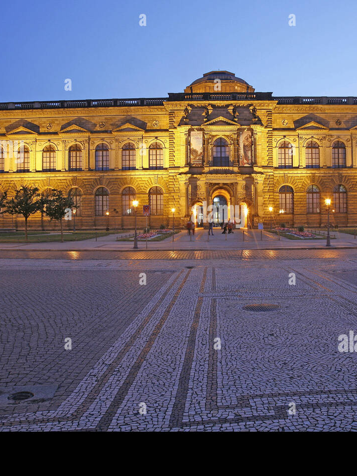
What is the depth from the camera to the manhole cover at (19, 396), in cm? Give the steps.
Opposite edges: (7, 399), (32, 392)
True span across the line of sight ≈ 28.2 cm
Apparent span = √((32 - 7)² + (399 - 392)²) = 26 px
Focal length ≈ 430 px
Depth = focal length × true span / apparent span = 430 × 28.2 / 26 = 466.4 cm
